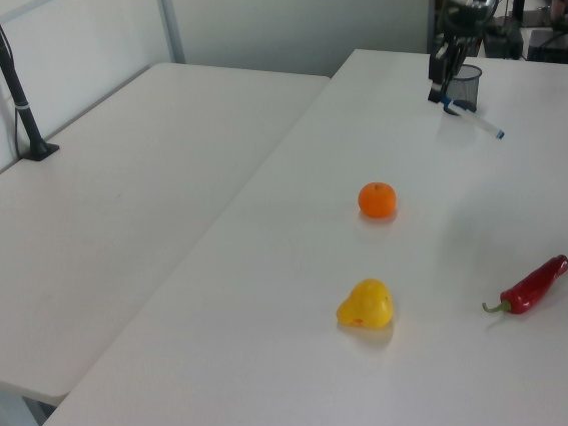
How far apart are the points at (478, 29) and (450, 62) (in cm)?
7.1
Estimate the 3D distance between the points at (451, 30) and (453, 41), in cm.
1.9
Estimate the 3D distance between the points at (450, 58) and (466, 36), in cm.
4.6
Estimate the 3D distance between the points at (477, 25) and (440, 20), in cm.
6.2
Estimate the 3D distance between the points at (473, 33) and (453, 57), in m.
0.052
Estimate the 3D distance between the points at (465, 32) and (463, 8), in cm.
5.5
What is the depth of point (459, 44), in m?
1.059
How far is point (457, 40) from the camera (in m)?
1.040
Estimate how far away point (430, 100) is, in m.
1.114
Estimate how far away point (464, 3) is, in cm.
100.0
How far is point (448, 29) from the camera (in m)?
1.024
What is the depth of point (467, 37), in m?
1.024
